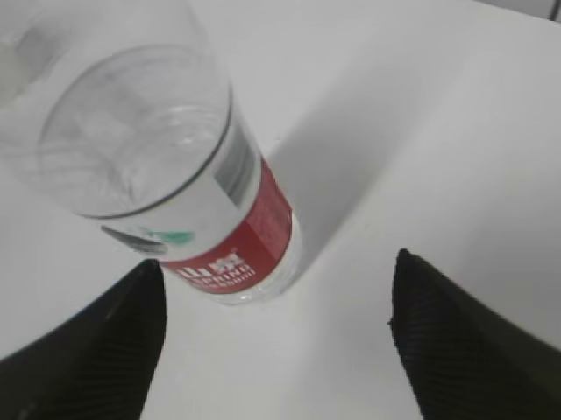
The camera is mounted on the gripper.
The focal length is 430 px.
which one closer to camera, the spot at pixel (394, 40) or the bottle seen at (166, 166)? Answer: the bottle seen at (166, 166)
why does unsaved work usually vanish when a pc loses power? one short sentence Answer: It's usually held in RAM, which loses its contents without power.
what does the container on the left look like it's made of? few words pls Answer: Clear plastic
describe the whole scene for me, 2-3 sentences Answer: A clear bottle-like container with a red label sits on a plain white surface, toward the upper left. Two dark, blurry gripper fingers come in from the bottom of the frame. A soft shadow falls to the right of the container.
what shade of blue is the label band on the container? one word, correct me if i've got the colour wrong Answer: Red
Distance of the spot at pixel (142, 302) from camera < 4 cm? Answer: no
